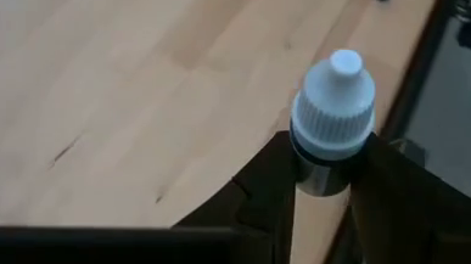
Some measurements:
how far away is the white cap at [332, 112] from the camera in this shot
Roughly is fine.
8 centimetres
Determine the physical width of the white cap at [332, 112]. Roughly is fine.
2 centimetres
